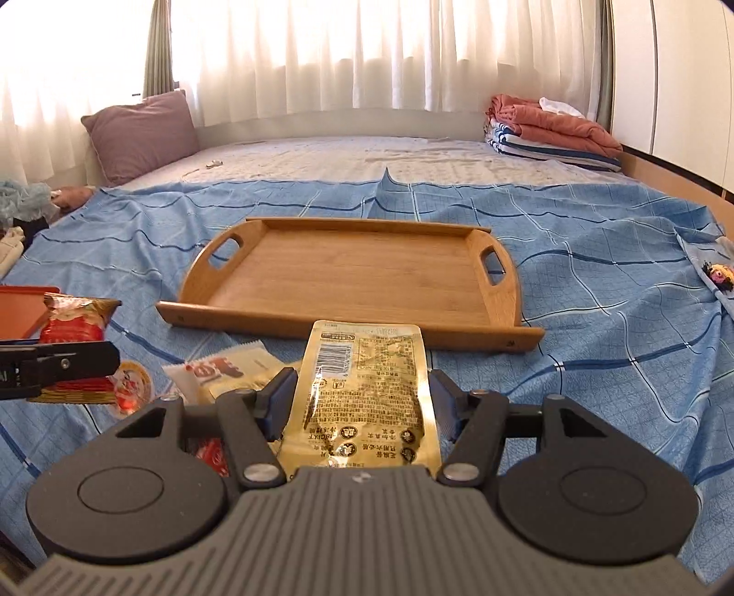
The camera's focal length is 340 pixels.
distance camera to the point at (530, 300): 34.8 centimetres.
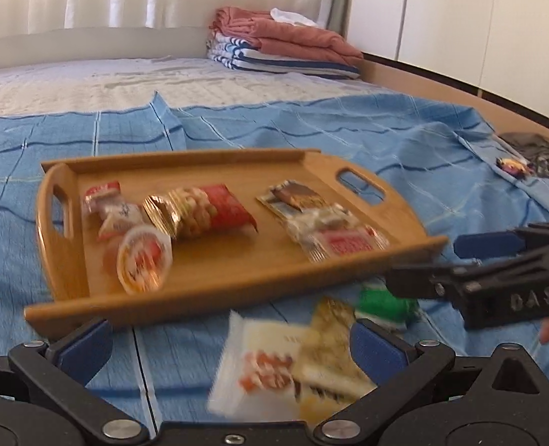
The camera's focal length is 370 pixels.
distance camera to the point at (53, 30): 117.6 centimetres.
